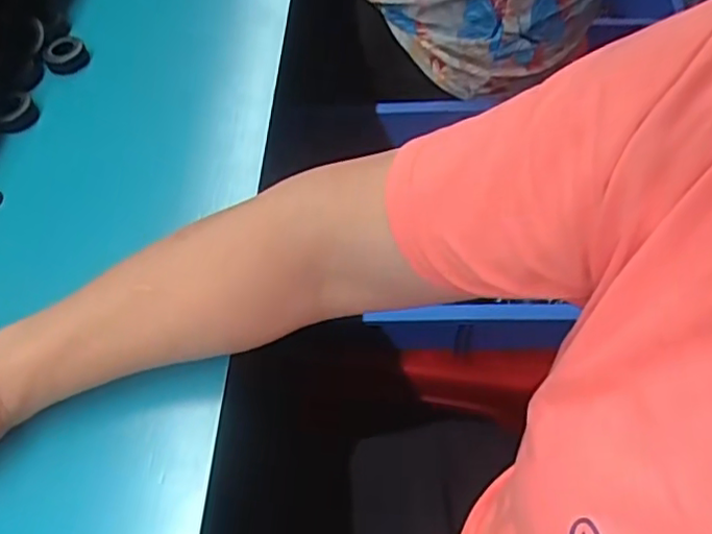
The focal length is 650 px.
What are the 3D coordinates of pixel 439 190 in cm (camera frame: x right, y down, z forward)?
(3.9, -3.6, 30.9)

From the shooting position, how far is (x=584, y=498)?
271 millimetres

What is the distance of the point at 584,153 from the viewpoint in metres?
0.264

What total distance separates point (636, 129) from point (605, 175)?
20mm

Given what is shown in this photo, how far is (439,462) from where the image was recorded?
1.666ft

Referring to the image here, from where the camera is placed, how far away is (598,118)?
25.8 centimetres

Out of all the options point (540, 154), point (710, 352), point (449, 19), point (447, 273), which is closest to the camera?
point (710, 352)

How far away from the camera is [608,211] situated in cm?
25.8

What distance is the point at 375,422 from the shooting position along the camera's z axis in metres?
0.746

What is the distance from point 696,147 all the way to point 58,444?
34.6 centimetres

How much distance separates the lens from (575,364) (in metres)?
0.289

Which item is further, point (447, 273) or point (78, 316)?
point (78, 316)

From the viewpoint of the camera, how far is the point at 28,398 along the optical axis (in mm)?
358

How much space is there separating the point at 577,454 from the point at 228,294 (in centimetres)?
19.8

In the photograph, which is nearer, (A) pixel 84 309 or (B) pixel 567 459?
(B) pixel 567 459

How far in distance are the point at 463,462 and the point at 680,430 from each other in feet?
0.935

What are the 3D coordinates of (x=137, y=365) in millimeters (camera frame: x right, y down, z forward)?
(-127, 57, 369)

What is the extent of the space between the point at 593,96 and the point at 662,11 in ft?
3.680

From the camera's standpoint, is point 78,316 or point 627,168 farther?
point 78,316

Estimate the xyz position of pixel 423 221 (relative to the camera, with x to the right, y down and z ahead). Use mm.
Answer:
(32, -22, 314)

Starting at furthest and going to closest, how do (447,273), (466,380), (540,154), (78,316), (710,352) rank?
1. (466,380)
2. (78,316)
3. (447,273)
4. (540,154)
5. (710,352)

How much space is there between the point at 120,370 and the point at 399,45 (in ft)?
2.473

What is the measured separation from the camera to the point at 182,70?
0.559 metres
